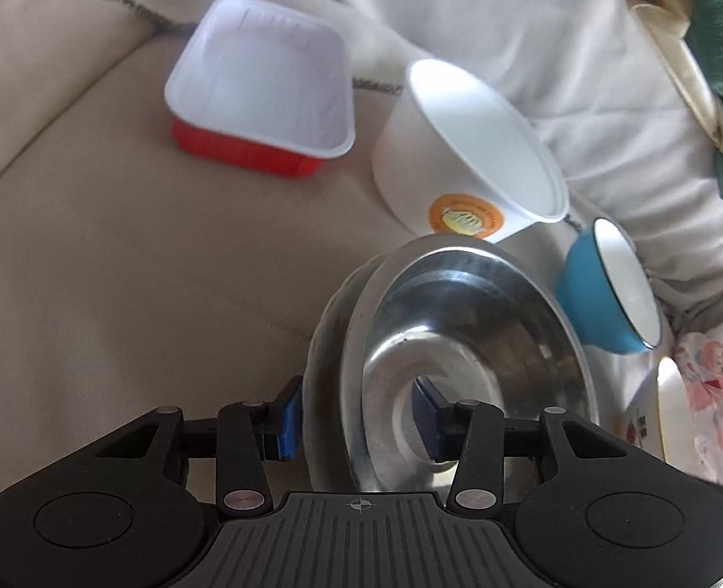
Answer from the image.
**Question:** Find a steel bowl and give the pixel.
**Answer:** (468, 359)

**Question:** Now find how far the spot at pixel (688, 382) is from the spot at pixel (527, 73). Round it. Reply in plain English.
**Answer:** Straight-line distance, the spot at pixel (527, 73) to the spot at pixel (688, 382): 21 inches.

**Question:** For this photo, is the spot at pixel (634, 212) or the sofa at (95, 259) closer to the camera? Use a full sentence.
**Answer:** Comparing the spot at pixel (634, 212) with the sofa at (95, 259), the nearer to the camera is the sofa at (95, 259).

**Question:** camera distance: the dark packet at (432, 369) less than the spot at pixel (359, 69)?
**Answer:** I can't find the dark packet in this picture.

